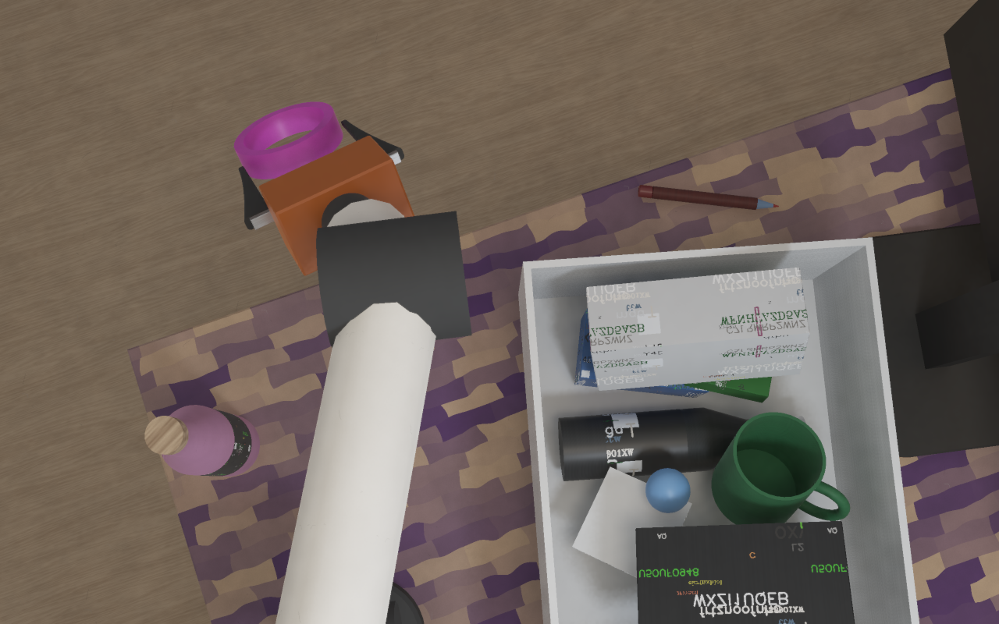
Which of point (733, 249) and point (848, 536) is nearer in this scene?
point (733, 249)

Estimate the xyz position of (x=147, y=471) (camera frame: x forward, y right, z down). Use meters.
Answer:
(2.007, -0.601, 0.273)

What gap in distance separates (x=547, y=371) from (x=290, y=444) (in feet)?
0.854

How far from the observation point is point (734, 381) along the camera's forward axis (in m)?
1.040

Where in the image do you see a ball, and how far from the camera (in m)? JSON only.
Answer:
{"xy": [667, 491], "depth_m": 1.030}

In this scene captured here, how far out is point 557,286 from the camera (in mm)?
1100

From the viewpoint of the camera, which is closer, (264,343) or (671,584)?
(671,584)

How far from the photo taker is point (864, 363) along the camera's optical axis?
3.377 ft

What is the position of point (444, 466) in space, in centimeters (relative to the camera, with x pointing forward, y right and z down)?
(114.2, -5.4, 15.1)

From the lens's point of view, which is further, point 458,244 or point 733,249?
point 733,249

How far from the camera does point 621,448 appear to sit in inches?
42.64

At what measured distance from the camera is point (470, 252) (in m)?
1.173

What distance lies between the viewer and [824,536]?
3.155 feet

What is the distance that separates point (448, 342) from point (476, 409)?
0.236 ft

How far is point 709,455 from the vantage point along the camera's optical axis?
3.566 feet

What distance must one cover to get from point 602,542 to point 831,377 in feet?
0.910

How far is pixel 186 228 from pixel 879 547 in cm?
141.6

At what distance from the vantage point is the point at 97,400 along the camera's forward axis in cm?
202.4
